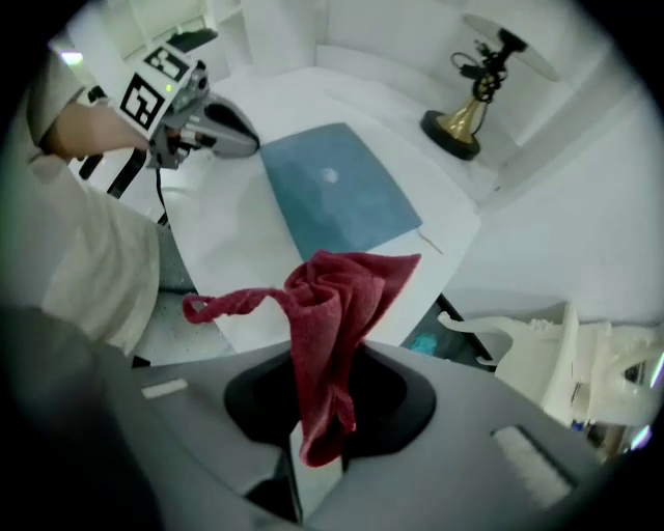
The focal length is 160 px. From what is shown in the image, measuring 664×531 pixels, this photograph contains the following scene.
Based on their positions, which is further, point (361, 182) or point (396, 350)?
point (361, 182)

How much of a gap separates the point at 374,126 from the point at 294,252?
0.807 feet

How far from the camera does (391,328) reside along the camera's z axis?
15.3 centimetres

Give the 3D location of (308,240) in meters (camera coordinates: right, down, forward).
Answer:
(-0.026, -0.023, 0.164)

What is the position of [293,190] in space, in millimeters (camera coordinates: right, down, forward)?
(-48, -86, 174)

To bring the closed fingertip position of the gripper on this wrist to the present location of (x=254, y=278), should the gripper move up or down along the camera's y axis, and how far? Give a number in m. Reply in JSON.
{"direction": "up", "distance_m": 0.036}

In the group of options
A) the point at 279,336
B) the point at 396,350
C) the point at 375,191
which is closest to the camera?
the point at 396,350

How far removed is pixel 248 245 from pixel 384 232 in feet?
0.486

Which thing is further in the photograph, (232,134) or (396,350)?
(232,134)

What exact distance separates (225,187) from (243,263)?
10.9 cm

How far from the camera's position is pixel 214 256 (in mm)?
148

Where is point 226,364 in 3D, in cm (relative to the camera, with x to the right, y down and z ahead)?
(-4.7, 4.5, 5.4)

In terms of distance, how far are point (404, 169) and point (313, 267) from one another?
183 mm

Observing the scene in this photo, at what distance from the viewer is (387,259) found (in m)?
0.116

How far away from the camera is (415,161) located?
18.9cm

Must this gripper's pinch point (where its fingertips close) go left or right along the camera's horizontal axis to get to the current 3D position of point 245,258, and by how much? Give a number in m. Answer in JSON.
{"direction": "left", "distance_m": 0.084}

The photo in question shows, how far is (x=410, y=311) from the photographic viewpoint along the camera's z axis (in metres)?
0.157

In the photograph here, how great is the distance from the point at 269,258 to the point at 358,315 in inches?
4.21

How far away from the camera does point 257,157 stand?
0.596 feet

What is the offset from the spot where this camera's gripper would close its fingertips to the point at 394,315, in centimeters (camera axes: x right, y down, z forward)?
(7.2, 0.4, 4.9)

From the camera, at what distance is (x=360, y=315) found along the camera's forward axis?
0.092 meters

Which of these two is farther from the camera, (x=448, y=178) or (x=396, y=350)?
(x=448, y=178)

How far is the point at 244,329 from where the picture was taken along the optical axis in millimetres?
142

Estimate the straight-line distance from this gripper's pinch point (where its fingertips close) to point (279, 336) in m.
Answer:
0.062

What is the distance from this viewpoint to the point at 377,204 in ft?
0.574

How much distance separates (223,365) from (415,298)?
0.577ft

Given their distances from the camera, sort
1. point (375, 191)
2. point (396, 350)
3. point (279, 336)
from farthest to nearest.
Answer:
point (375, 191) > point (279, 336) > point (396, 350)
